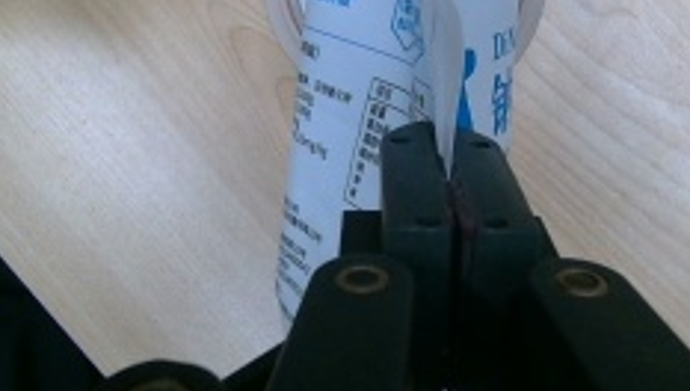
Guess how far the surface at 119,173 is from the lens. -> Estimated at 27.8 cm.
How much extra depth does the surface at 602,78 have over the surface at 345,315? -> 19.2 cm.
Determine the distance from the surface at 537,271 to the white-and-blue printed sachet at 377,51. -> About 6.8 cm apart.
